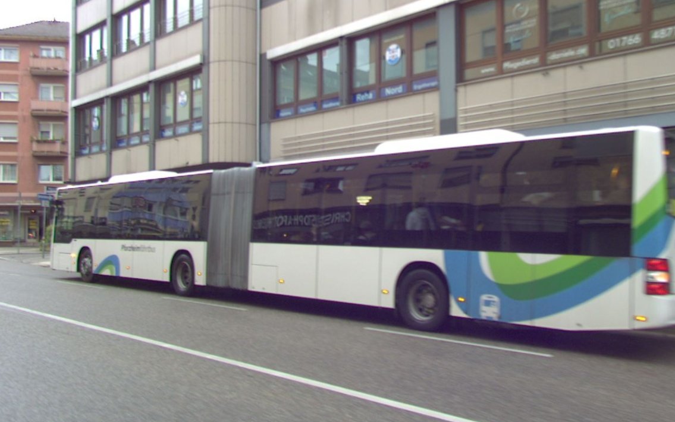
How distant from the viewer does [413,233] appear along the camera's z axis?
8.81 metres

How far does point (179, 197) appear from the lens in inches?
602

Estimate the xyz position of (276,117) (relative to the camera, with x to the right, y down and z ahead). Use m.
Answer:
(-1.97, -2.97, 19.65)

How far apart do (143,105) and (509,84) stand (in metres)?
15.5

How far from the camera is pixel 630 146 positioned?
268 inches

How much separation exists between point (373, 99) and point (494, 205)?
891 cm

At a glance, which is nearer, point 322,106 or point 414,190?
point 414,190

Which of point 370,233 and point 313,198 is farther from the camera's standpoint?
point 313,198

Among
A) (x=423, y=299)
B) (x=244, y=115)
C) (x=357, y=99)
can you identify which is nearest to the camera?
(x=423, y=299)

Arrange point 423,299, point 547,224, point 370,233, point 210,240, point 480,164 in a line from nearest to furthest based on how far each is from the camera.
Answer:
point 547,224 → point 480,164 → point 423,299 → point 370,233 → point 210,240

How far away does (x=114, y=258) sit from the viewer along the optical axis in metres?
15.8

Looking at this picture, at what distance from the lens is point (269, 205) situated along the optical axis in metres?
11.6

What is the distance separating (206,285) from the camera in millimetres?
12711

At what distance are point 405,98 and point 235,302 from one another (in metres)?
6.79

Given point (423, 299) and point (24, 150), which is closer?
point (423, 299)

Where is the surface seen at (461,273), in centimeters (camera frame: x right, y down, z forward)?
(176, 86, 831)

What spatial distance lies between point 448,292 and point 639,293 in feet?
8.68

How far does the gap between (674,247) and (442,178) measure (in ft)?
16.6

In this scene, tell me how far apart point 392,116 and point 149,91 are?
36.4ft

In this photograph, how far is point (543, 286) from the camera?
24.3 ft

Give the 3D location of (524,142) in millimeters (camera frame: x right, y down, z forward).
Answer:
(2515, -893, 7853)

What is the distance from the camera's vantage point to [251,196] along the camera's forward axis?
1206 centimetres

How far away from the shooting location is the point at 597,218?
23.2 feet
